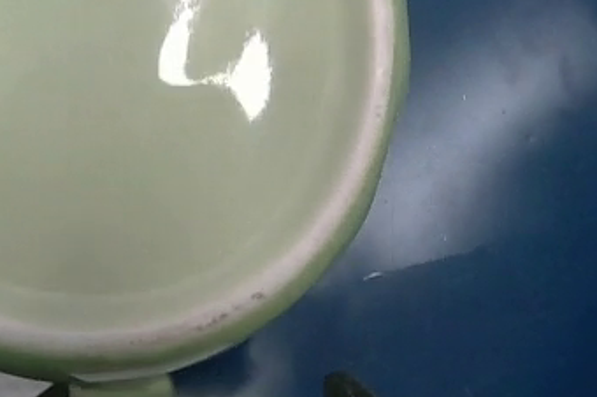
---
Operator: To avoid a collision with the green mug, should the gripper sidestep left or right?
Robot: Right
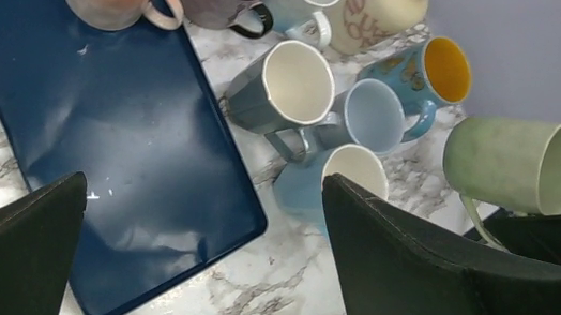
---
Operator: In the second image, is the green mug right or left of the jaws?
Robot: Right
